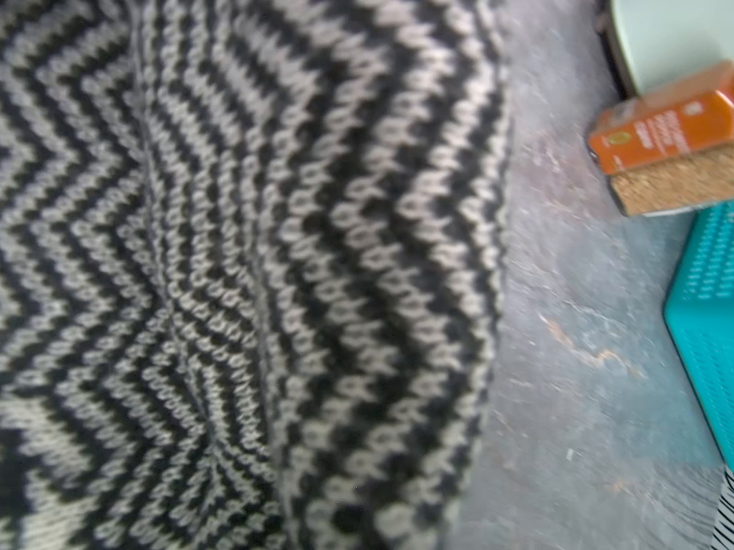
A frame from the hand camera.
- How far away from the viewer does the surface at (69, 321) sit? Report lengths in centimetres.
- 8.9cm
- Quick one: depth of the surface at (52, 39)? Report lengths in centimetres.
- 8.9cm
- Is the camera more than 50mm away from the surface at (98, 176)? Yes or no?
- yes
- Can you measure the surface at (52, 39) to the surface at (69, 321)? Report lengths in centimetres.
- 7.9cm
